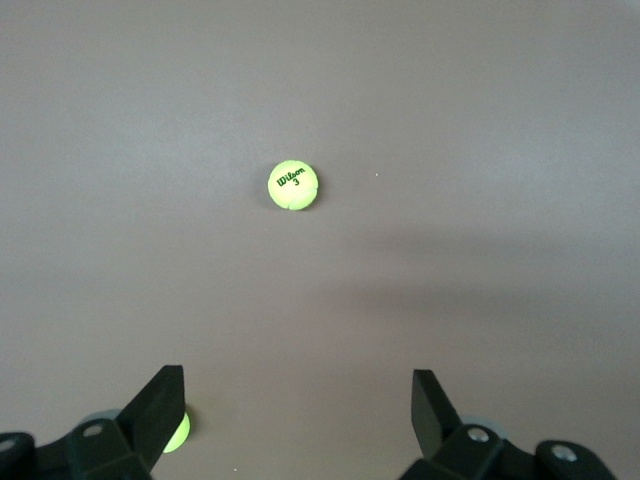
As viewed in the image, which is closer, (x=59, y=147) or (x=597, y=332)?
(x=59, y=147)

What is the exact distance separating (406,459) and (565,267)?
1.305 ft

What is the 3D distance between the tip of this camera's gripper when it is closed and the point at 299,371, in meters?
0.469

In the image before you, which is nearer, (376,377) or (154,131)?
(154,131)

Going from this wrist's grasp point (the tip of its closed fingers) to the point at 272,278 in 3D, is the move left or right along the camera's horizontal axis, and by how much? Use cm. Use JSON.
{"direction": "left", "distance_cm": 6.7}

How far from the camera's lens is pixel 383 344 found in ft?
1.988

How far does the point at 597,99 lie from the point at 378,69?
0.323m

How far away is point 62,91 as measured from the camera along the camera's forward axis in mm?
556

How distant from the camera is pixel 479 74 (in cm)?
55.6

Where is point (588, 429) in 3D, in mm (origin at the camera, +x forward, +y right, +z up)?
(626, 432, -302)

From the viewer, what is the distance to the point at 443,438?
115 mm

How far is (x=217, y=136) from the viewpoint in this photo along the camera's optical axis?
0.565 metres

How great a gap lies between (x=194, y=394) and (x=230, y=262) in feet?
0.735

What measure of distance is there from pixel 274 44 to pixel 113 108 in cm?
25.1

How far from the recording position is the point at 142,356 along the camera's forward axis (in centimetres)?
60.8

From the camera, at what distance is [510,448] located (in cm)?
11.4

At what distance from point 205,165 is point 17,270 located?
1.099 ft

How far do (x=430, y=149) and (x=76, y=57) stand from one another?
1.730 ft

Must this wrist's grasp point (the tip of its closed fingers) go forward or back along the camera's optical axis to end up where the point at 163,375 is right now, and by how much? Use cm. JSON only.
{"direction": "back", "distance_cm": 1.8}

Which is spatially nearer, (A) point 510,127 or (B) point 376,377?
(A) point 510,127

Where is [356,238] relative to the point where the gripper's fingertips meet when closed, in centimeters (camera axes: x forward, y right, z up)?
(42.0, 6.0, 7.1)

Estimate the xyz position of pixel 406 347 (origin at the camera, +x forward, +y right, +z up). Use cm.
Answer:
(60.7, 13.0, -16.2)

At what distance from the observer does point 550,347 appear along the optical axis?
60.8cm

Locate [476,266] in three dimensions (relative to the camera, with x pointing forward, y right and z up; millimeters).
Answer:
(591, 234, -34)

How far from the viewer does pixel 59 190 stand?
1.883 feet
